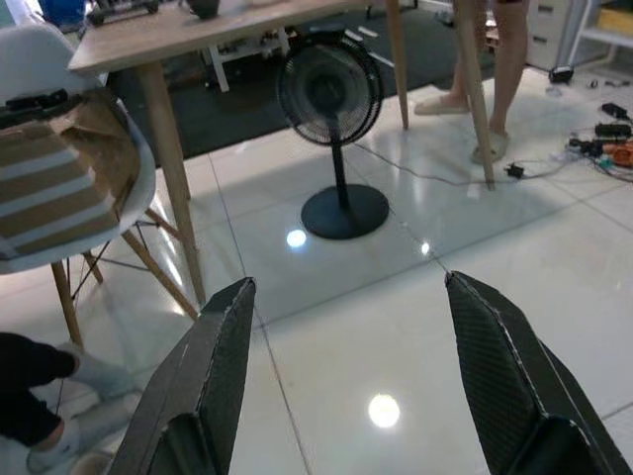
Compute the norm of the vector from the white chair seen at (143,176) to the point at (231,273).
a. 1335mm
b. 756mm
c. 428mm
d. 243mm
c
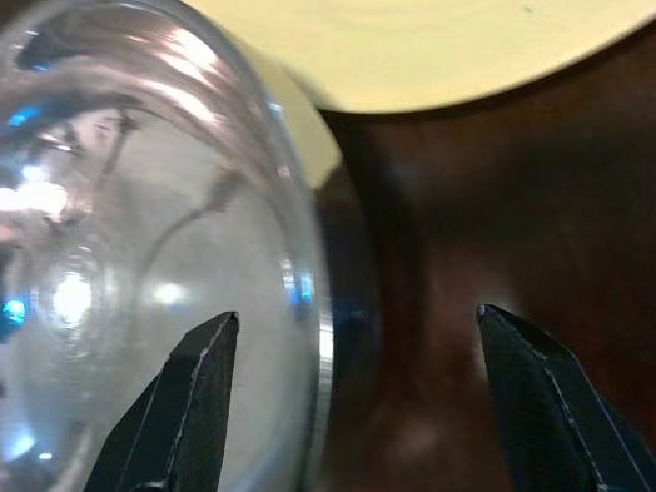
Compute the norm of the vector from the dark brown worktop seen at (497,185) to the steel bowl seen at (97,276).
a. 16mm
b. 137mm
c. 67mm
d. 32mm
b
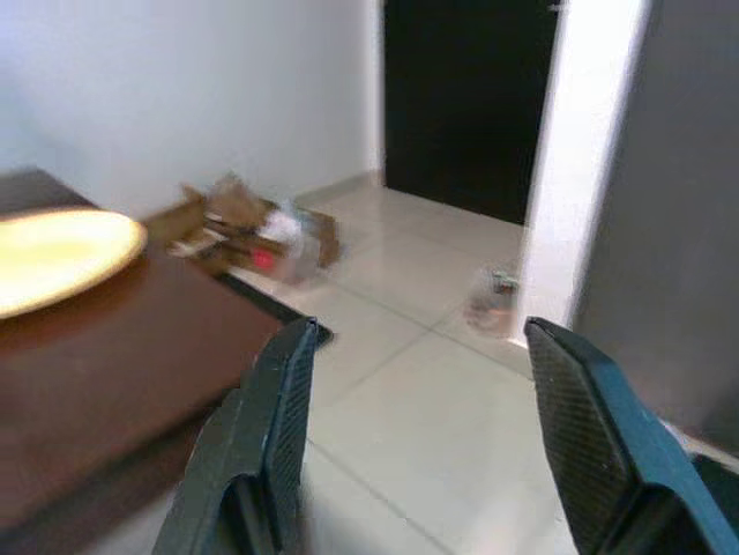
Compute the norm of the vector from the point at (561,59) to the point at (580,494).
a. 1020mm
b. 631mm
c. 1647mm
a
